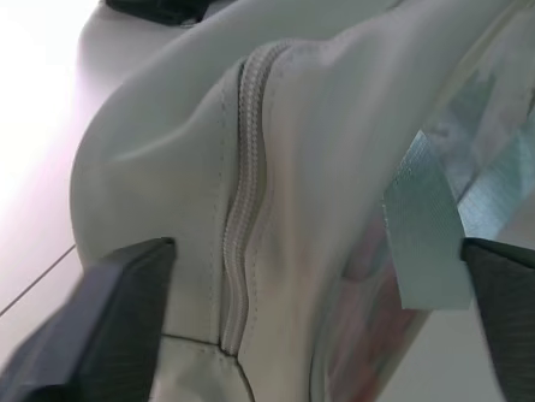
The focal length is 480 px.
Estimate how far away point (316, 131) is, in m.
0.097
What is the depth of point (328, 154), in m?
0.097
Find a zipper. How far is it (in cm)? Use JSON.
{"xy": [256, 69], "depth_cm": 10.1}
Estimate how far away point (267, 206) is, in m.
0.109
